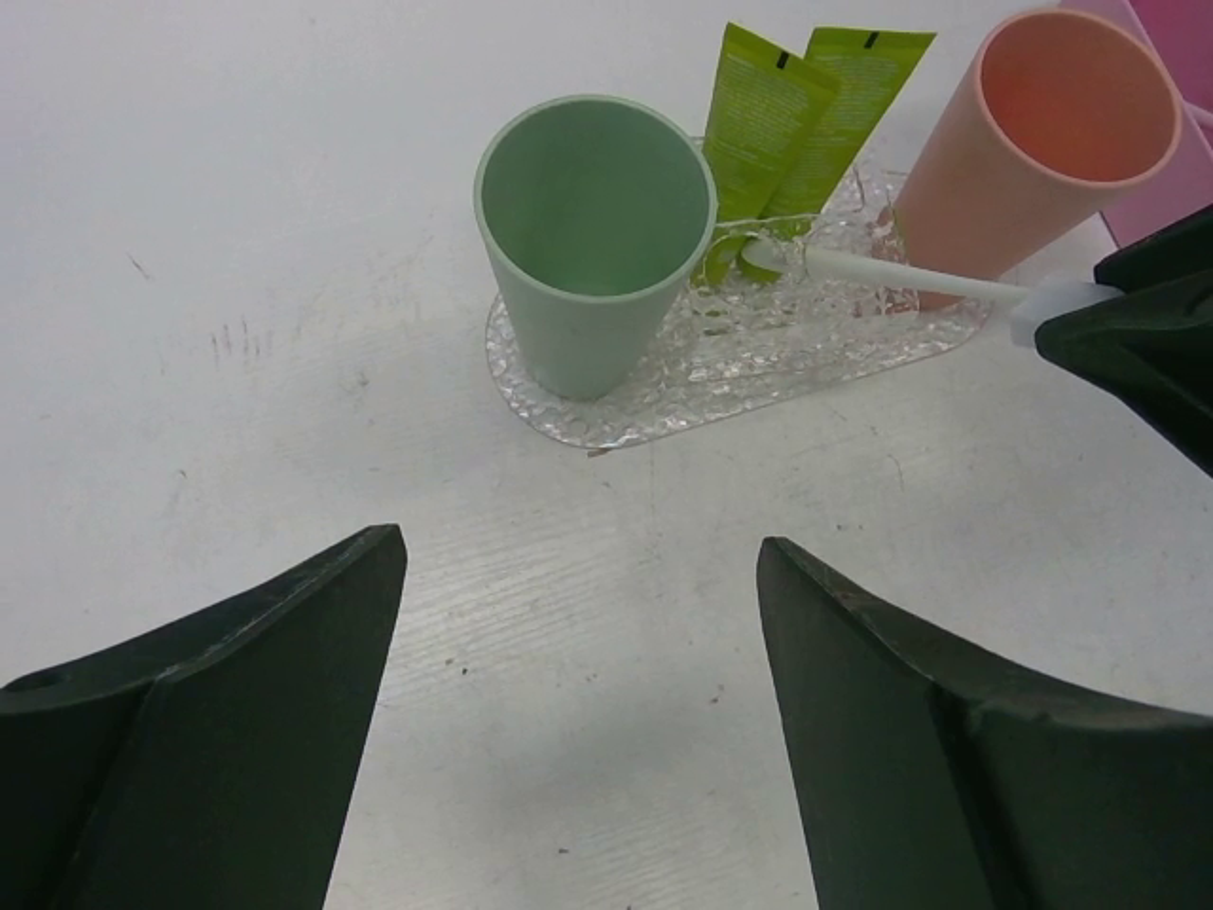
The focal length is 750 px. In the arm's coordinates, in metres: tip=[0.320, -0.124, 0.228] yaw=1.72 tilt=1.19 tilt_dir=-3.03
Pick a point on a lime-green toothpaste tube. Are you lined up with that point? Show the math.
Lime-green toothpaste tube: pixel (768, 95)
Going straight down, the gripper lands at: (554, 634)
Gap right in the picture: about 0.070 m
Gap up in the picture: about 0.186 m
Picture right, in the arm's axes = (cos(yaw), sin(yaw)) = (cos(1.72), sin(1.72)) = (-0.149, 0.989)
Picture up, in the arm's axes = (-sin(yaw), cos(yaw)) = (-0.989, -0.149)
Move = gap right * picture right + gap up * picture up = 0.070 * (-0.149, 0.989) + 0.186 * (-0.989, -0.149) = (-0.194, 0.042) m
Target = tip + move = (0.320, -0.124) + (-0.194, 0.042) = (0.126, -0.082) m
Distance to move = sqrt((-0.194)^2 + 0.042^2) = 0.198 m
Lined up (within 0.02 m)? 0.198 >= 0.02, so no
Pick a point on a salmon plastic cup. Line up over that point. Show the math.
Salmon plastic cup: pixel (1064, 114)
Going straight down, the gripper lands at: (554, 634)
Gap right in the picture: about 0.225 m
Gap up in the picture: about 0.229 m
Picture right, in the arm's axes = (cos(yaw), sin(yaw)) = (cos(1.72), sin(1.72)) = (-0.149, 0.989)
Picture up, in the arm's axes = (-sin(yaw), cos(yaw)) = (-0.989, -0.149)
Move = gap right * picture right + gap up * picture up = 0.225 * (-0.149, 0.989) + 0.229 * (-0.989, -0.149) = (-0.260, 0.188) m
Target = tip + move = (0.320, -0.124) + (-0.260, 0.188) = (0.060, 0.064) m
Distance to move = sqrt((-0.260)^2 + 0.188^2) = 0.321 m
Lined up before moving (within 0.02 m)? 0.321 >= 0.02, so no
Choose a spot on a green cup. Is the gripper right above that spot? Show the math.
Green cup: pixel (596, 194)
Going straight down, the gripper lands at: (554, 634)
Gap right in the picture: about 0.010 m
Gap up in the picture: about 0.178 m
Picture right, in the arm's axes = (cos(yaw), sin(yaw)) = (cos(1.72), sin(1.72)) = (-0.149, 0.989)
Picture up, in the arm's axes = (-sin(yaw), cos(yaw)) = (-0.989, -0.149)
Move = gap right * picture right + gap up * picture up = 0.010 * (-0.149, 0.989) + 0.178 * (-0.989, -0.149) = (-0.178, -0.017) m
Target = tip + move = (0.320, -0.124) + (-0.178, -0.017) = (0.142, -0.141) m
Distance to move = sqrt((-0.178)^2 + (-0.017)^2) = 0.179 m
Lined up (within 0.02 m)? 0.179 >= 0.02, so no
